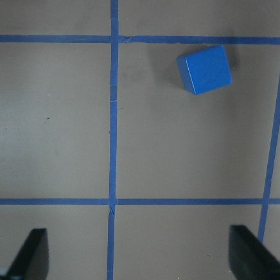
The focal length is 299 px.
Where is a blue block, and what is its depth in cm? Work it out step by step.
Pixel: (203, 68)
Opposite edges: (181, 77), (229, 62)
Span in pixels = sqrt((229 - 181)^2 + (77 - 62)^2) = 50 px
True span ≈ 6.4 cm
Distance = focal length * true span / span in pixels = 299 * 6.4 / 50 = 38.3 cm
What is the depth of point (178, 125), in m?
0.434
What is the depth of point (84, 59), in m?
0.410
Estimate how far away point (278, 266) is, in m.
0.111
